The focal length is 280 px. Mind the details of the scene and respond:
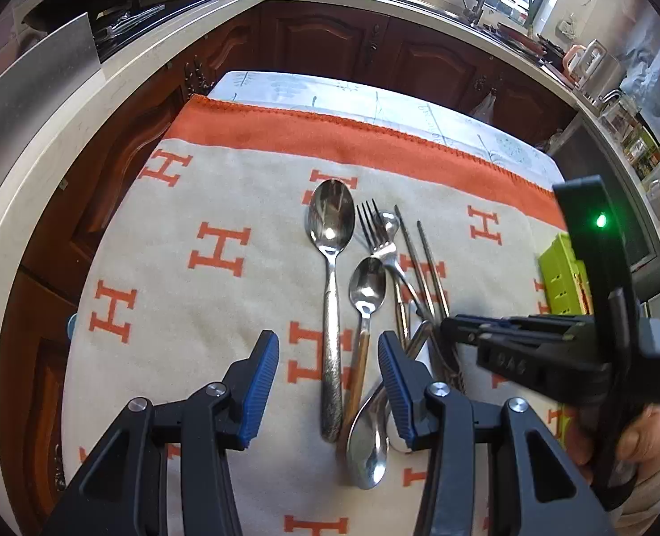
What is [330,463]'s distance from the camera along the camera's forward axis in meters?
0.156

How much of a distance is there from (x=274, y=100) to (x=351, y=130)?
0.119 m

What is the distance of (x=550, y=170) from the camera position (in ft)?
1.272

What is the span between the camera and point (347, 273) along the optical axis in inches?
8.61

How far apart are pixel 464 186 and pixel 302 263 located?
0.215m

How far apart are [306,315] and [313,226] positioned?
0.072 metres

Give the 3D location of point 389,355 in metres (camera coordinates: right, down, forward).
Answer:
(0.023, 0.034, 0.102)

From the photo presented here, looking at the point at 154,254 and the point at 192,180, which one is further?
the point at 192,180

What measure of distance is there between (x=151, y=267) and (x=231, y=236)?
0.074 meters

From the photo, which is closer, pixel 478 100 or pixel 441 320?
pixel 441 320

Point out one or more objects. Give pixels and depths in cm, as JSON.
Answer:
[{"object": "large spoon", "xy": [332, 223], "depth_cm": 22.0}, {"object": "H-patterned cloth", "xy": [220, 250], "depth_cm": 20.9}, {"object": "small spoon", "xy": [368, 285], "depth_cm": 21.3}]

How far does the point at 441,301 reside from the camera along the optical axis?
0.220 m

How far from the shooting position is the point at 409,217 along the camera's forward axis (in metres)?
0.253

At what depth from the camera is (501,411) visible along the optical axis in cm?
6.8

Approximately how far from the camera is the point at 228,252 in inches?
8.23

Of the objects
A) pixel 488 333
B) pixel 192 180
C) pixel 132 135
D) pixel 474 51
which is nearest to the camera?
pixel 488 333

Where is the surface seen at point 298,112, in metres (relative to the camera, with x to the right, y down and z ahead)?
(-0.039, -0.188, 0.294)

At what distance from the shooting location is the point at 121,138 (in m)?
0.236
